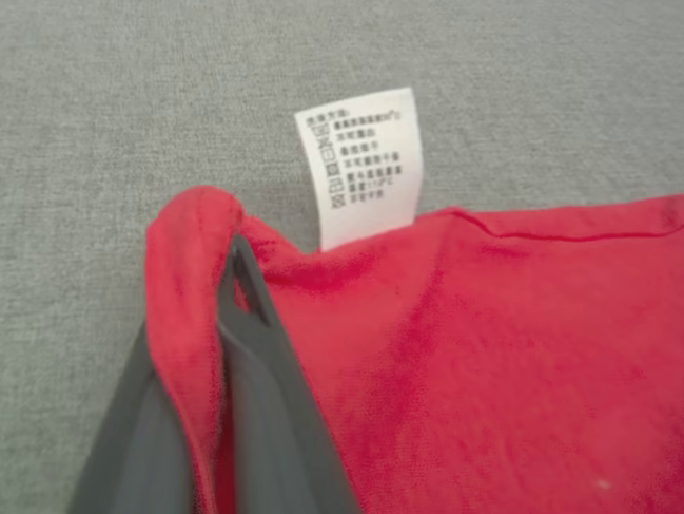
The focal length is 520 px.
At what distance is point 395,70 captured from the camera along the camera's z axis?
19.3 centimetres

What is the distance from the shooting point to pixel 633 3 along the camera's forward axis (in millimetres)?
272

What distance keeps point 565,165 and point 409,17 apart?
92 mm

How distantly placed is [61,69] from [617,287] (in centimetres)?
17.9

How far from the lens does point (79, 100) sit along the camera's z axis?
151mm

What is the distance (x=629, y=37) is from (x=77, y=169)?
0.238 m

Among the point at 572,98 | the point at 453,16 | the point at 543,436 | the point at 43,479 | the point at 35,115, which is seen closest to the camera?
the point at 43,479

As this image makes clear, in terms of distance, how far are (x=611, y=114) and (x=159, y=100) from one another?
0.159 meters

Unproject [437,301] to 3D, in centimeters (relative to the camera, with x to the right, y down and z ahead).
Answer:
(2.2, 1.0, 13.1)

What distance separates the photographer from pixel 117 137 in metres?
0.146

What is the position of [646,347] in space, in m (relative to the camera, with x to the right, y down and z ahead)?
(0.071, 0.021, 0.142)

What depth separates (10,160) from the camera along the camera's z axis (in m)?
0.131

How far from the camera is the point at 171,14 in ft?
0.623

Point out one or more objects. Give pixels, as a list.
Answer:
- label [363,163]

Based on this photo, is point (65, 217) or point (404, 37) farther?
point (404, 37)

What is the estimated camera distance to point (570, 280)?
5.85 inches

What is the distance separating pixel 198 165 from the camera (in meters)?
0.146

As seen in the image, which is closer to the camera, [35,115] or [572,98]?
[35,115]
